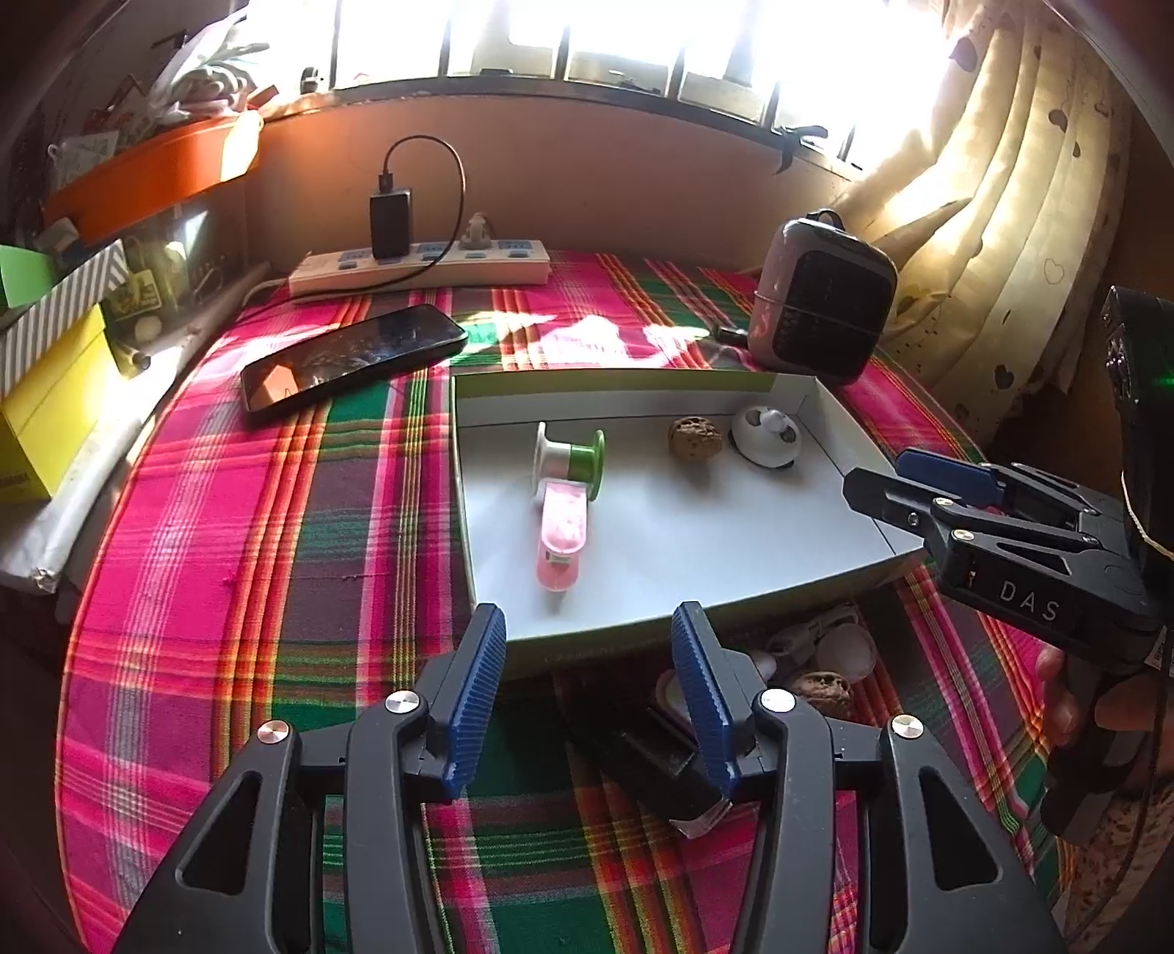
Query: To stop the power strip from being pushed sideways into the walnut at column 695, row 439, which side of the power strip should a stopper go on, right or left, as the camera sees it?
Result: right
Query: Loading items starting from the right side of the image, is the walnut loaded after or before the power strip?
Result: before
